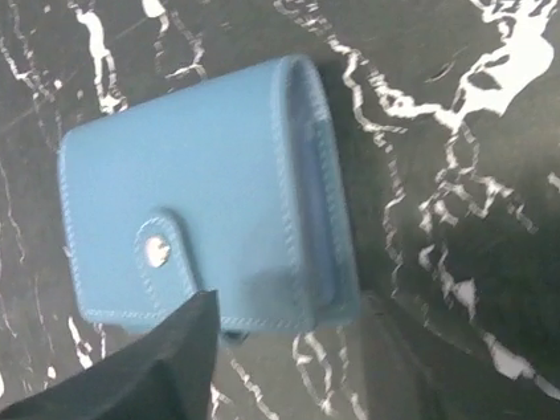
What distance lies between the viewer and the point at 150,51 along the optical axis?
0.204m

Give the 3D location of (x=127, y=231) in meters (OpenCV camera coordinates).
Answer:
(-0.050, 0.007, 0.191)

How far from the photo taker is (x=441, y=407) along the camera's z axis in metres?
0.069

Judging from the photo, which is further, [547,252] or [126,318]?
[126,318]

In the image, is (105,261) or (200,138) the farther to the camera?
(105,261)

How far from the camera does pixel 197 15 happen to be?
0.189 m

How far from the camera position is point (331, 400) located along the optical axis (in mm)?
175

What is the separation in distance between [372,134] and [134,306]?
99 mm

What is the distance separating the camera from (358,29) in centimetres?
15.5

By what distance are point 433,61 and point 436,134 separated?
0.059 ft

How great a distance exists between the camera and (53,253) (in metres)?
0.257

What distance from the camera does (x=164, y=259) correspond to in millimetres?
177

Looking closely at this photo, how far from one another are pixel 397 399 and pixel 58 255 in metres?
0.204

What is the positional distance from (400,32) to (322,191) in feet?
0.149

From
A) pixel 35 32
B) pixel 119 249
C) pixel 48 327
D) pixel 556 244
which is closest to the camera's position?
pixel 556 244

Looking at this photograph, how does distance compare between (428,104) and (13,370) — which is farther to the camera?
(13,370)

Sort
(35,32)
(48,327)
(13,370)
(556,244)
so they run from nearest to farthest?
(556,244) < (35,32) < (48,327) < (13,370)

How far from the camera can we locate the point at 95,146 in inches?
7.70

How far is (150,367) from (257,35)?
0.115m

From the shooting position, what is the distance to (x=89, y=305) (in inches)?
8.26

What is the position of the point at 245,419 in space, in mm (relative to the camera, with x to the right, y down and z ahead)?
(-12, 73, 198)

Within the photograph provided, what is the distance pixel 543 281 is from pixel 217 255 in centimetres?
8.8

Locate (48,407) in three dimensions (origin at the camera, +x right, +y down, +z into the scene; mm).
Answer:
(-31, 26, 77)
